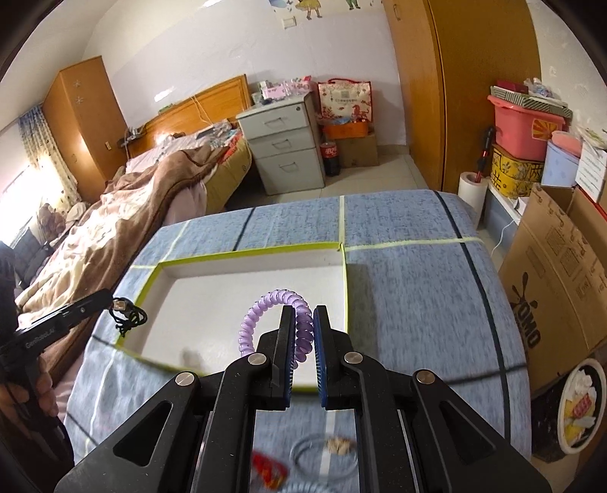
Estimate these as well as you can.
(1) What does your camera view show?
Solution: It shows a gripper holding a purple coiled loop above a shallow white tray on a cloth-covered table in a bedroom.
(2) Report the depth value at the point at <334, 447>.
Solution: 13 cm.
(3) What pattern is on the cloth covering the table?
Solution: It has dark and pale stripes crossing a mottled blue-grey background.
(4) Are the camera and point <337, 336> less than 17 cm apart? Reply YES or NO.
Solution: YES.
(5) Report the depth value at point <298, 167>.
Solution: 132 cm.
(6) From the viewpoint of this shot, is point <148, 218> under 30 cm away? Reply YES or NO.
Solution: NO.
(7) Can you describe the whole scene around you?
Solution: You are in a bedroom, facing a table covered with a blue-grey cloth that has a white, green-edged tray on it. Behind the table are an unmade bed with a wooden headboard, a grey drawer unit and tall wooden wardrobes. Cardboard boxes and stacked storage containers sit along the right side, and another black gripper reaches in from the left.
